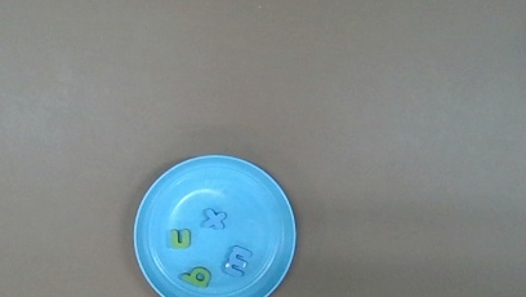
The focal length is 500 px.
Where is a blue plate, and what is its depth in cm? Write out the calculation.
Position in the image: (214, 230)
Edge pixels: (158, 292), (272, 178)
Apparent span = √((272 − 158)² + (292 − 178)²) = 161 px
True span ≈ 20.1 cm
Distance = focal length × true span / apparent span = 500 × 20.1 / 161 = 62.4 cm
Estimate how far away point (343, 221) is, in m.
0.65
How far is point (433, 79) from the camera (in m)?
0.64
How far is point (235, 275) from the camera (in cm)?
64.1
